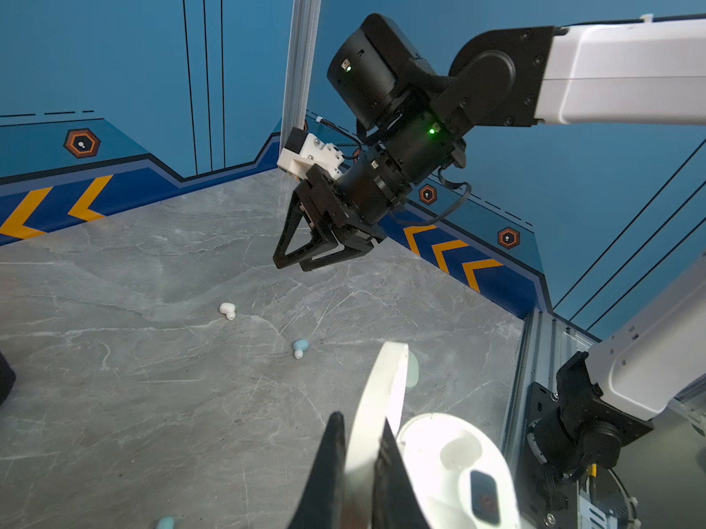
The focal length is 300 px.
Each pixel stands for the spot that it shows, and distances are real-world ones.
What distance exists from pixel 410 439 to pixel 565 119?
0.738ft

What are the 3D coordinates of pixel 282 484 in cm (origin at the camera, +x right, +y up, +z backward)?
(-7.3, -21.4, -31.4)

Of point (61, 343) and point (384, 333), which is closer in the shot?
point (61, 343)

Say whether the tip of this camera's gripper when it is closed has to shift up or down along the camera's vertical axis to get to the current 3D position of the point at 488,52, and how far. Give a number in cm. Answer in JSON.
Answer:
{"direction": "up", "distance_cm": 18.5}

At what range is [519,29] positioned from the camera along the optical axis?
7.51 inches

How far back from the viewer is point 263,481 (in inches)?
12.29

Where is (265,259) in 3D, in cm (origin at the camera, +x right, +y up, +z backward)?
(-16.1, 0.9, -54.9)

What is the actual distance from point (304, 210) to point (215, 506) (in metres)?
0.28

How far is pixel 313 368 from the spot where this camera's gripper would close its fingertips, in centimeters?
33.7

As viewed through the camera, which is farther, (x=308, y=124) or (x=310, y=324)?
(x=308, y=124)

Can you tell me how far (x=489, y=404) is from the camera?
1.460ft

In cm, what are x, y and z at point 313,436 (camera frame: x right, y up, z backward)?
(-4.7, -18.9, -35.4)

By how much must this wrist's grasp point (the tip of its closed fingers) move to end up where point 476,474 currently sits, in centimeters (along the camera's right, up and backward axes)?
(4.1, -1.7, -0.5)

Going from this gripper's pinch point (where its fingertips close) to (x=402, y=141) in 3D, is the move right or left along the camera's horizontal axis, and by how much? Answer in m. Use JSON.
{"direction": "right", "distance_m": 0.043}

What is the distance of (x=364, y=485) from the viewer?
2.83 inches

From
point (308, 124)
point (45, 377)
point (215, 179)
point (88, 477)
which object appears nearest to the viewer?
point (88, 477)

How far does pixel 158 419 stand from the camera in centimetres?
32.8

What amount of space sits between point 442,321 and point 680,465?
15.60 inches

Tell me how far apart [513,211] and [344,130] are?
1.435 ft

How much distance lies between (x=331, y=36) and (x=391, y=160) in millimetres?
572

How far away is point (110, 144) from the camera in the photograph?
507 millimetres

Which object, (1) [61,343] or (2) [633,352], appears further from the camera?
(1) [61,343]

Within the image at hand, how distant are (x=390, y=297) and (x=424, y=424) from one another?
0.45 meters

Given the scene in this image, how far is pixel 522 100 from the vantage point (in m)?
0.21

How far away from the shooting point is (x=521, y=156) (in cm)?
55.9

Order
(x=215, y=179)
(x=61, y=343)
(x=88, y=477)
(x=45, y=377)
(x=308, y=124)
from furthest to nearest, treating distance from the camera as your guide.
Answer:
(x=308, y=124)
(x=215, y=179)
(x=61, y=343)
(x=45, y=377)
(x=88, y=477)

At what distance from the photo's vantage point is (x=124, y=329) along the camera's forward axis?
1.280ft
